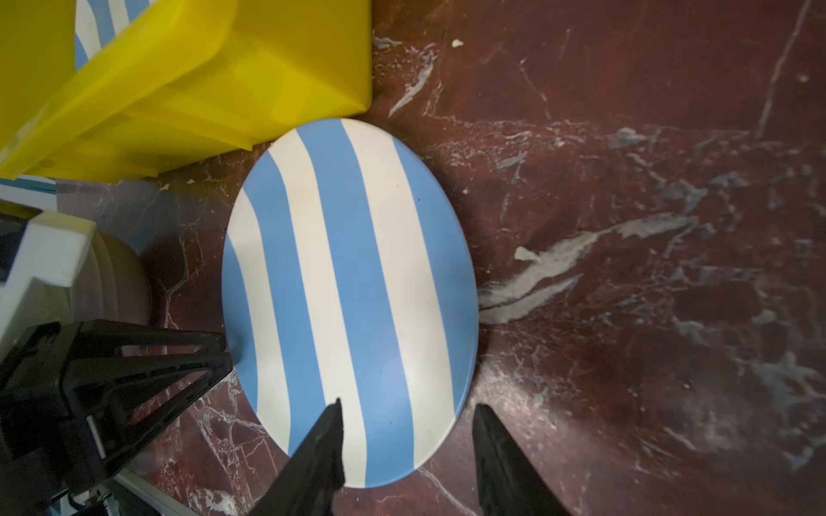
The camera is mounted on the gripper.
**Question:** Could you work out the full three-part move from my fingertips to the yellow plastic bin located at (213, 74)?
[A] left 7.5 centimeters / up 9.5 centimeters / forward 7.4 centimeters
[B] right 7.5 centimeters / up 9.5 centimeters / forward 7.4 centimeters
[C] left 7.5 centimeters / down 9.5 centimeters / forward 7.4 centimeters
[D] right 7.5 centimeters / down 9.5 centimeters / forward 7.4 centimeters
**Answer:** [A] left 7.5 centimeters / up 9.5 centimeters / forward 7.4 centimeters

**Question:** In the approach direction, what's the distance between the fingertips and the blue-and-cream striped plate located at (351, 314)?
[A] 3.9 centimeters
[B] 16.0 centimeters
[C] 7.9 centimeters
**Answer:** [C] 7.9 centimeters

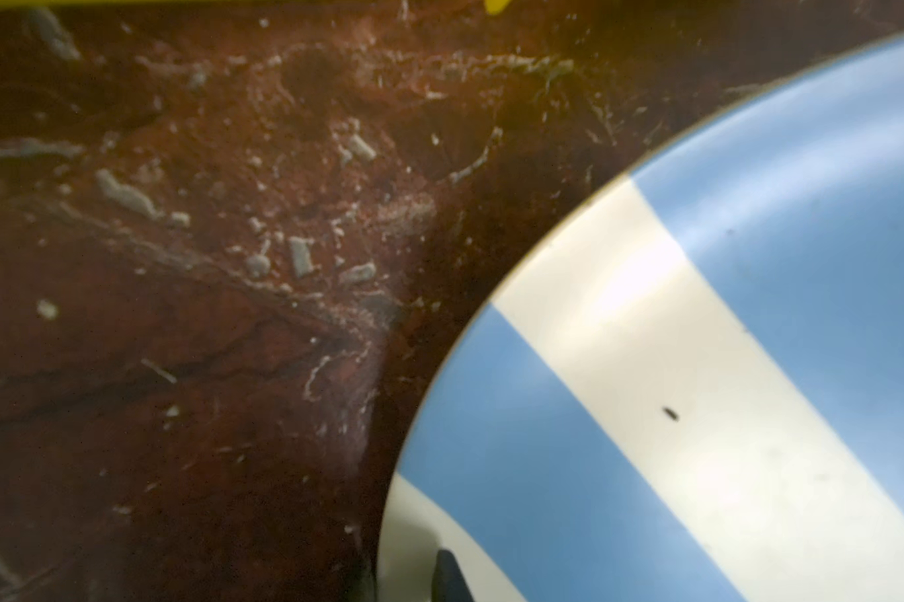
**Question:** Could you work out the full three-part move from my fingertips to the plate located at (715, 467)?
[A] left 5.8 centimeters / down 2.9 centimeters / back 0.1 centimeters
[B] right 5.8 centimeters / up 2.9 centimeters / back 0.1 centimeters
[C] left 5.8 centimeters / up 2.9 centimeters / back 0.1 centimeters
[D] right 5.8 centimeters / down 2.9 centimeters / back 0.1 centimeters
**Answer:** [B] right 5.8 centimeters / up 2.9 centimeters / back 0.1 centimeters

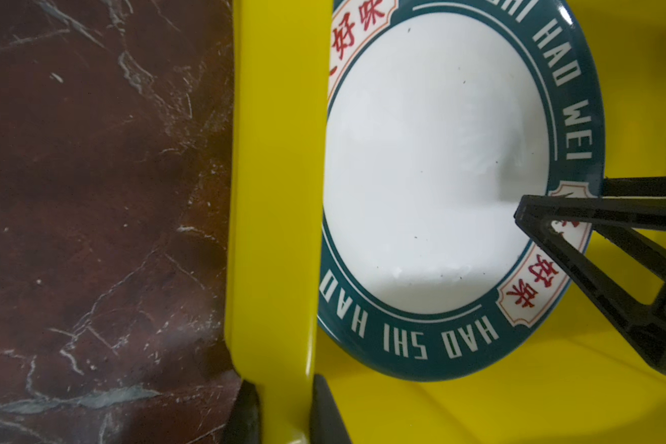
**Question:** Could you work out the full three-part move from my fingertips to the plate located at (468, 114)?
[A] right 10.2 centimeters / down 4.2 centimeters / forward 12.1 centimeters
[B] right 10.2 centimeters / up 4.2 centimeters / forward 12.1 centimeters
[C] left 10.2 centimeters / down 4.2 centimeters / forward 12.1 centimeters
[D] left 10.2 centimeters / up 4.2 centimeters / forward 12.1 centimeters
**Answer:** [B] right 10.2 centimeters / up 4.2 centimeters / forward 12.1 centimeters

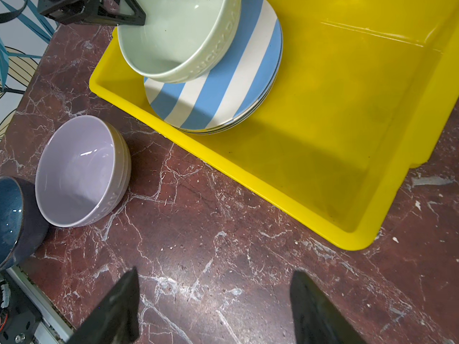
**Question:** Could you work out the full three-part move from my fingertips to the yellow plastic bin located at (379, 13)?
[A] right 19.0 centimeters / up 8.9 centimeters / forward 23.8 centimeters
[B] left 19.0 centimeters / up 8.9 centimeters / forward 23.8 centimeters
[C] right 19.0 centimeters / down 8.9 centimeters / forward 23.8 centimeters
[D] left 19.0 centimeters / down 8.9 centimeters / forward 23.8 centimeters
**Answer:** [A] right 19.0 centimeters / up 8.9 centimeters / forward 23.8 centimeters

